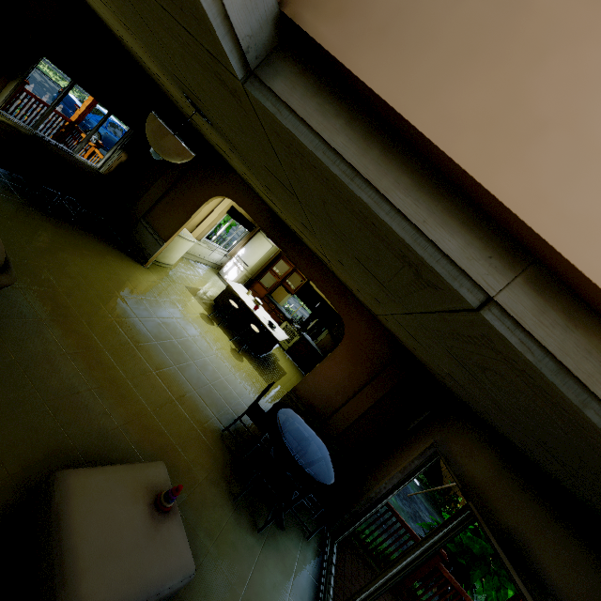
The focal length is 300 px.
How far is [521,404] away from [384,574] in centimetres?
293

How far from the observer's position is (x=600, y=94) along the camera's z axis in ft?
2.33

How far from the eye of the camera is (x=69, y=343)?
3.42 m

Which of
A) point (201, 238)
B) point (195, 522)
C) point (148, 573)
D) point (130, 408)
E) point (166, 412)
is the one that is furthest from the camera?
point (201, 238)

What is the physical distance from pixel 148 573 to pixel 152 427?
164 centimetres

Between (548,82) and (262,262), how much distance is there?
10.4m

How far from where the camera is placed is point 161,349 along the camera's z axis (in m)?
4.72

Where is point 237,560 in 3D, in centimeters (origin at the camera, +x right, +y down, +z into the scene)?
(-64, 263, 304)

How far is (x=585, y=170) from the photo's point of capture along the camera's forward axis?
2.32 feet

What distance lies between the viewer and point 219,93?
1384 millimetres

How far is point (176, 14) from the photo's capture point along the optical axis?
974mm

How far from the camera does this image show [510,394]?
1291 mm

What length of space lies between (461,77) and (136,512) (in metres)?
3.06

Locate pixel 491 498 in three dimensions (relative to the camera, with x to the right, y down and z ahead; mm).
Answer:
(1795, 1857, 2822)

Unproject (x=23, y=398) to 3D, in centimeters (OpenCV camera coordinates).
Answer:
(-239, 85, 259)

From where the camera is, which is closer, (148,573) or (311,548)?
(148,573)

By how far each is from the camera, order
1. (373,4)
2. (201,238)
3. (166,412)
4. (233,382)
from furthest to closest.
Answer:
(201,238), (233,382), (166,412), (373,4)

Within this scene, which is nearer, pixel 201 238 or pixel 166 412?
pixel 166 412

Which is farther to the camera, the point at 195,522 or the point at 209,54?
the point at 195,522

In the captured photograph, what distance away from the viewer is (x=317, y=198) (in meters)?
1.40

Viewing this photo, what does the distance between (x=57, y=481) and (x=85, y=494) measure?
0.66ft

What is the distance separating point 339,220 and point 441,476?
15715 millimetres

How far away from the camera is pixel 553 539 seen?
214 centimetres
